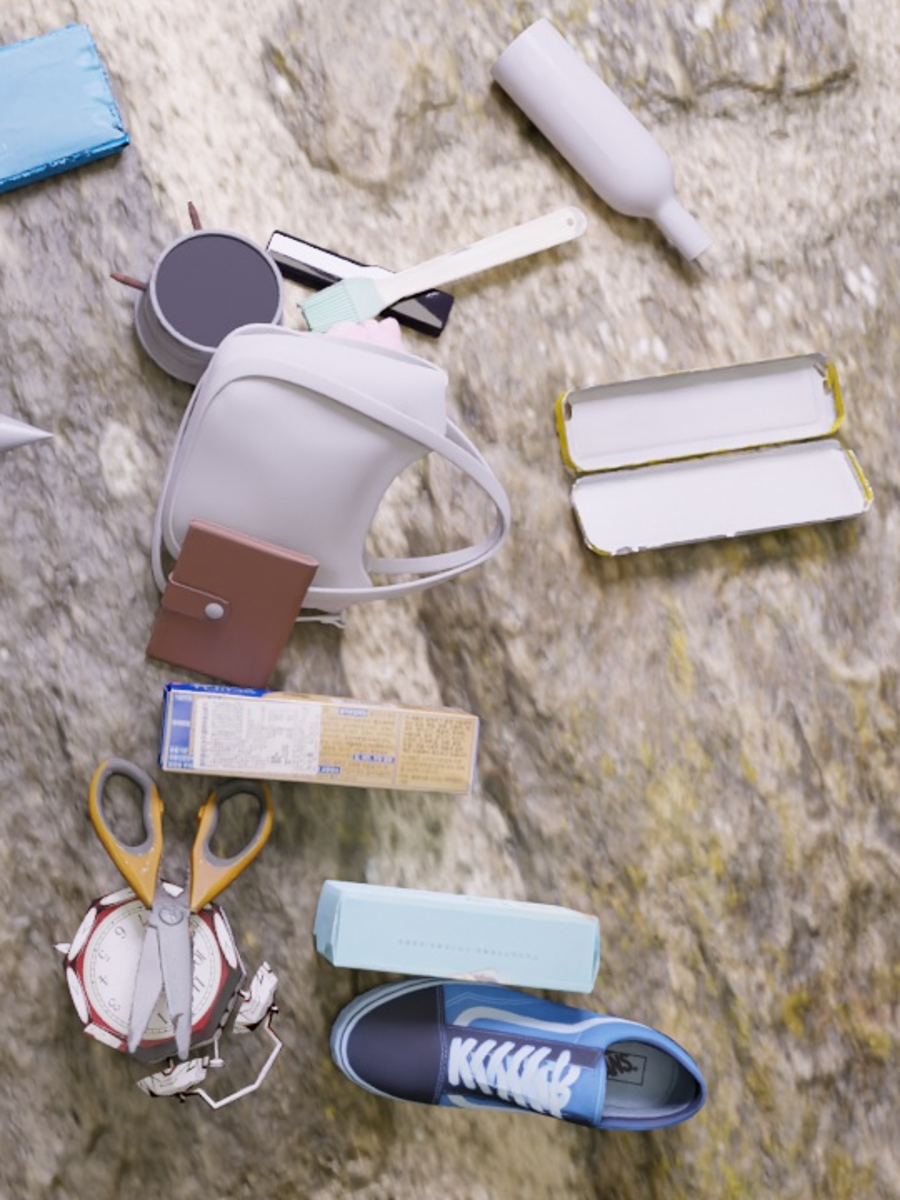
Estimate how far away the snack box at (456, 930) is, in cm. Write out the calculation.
Edge pixels: (314, 921), (599, 953)
True size across the view ≈ 18.8 cm
Apparent size = √((599 - 314)² + (953 - 921)²) = 287 px
Focal length ≈ 1530 px
Depth = focal length × true size / apparent size = 1530 × 18.8 / 287 = 100.2 cm
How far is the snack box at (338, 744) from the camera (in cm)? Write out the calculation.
Edge pixels: (162, 726), (477, 754)
True size across the view ≈ 21.0 cm
Apparent size = √((477 - 162)² + (754 - 726)²) = 316 px
Depth = focal length × true size / apparent size = 1530 × 21.0 / 316 = 101.7 cm
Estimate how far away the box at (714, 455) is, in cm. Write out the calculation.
Edge pixels: (564, 465), (843, 421)
True size across the view ≈ 19.8 cm
Apparent size = √((843 - 564)² + (465 - 421)²) = 282 px
Depth = focal length × true size / apparent size = 1530 × 19.8 / 282 = 107.4 cm
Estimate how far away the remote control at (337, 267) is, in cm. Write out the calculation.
Edge pixels: (266, 250), (449, 318)
True size across the view ≈ 13.7 cm
Apparent size = √((449 - 266)² + (318 - 250)²) = 195 px
Depth = focal length × true size / apparent size = 1530 × 13.7 / 195 = 107.5 cm
